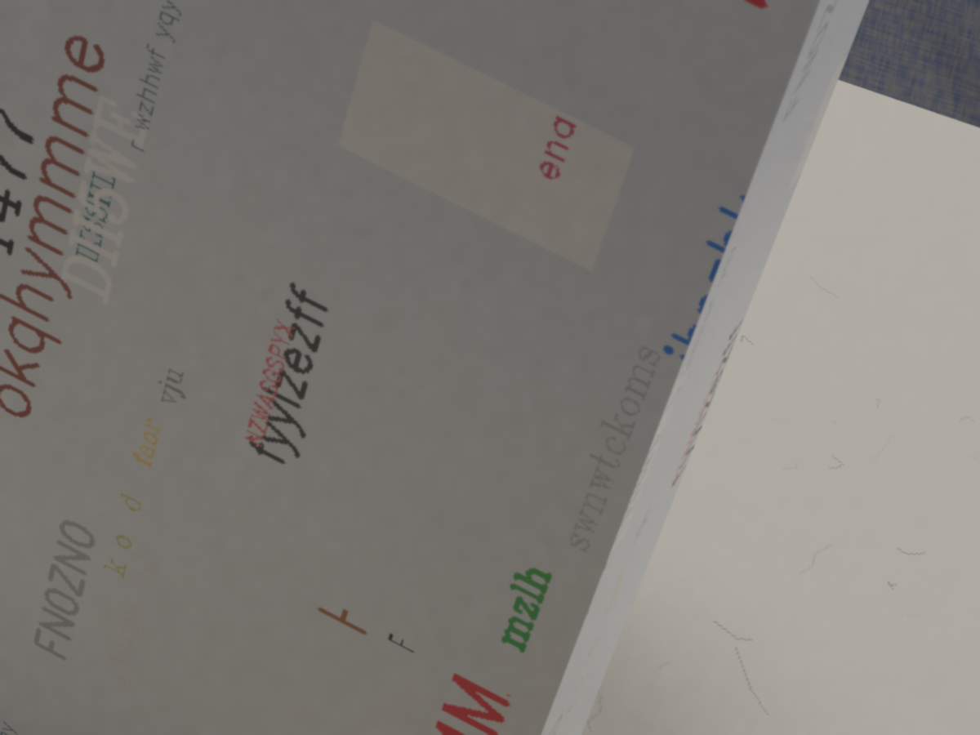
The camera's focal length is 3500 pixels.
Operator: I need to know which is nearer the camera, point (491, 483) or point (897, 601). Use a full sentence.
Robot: Of point (897, 601) and point (491, 483), the one nearer the lens is point (491, 483).
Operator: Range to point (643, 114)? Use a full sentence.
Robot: Point (643, 114) has a depth from the camera of 58.7 centimeters.
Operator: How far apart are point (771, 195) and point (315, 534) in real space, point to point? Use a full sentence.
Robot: Measured point to point, point (771, 195) and point (315, 534) are 11.9 centimeters apart.
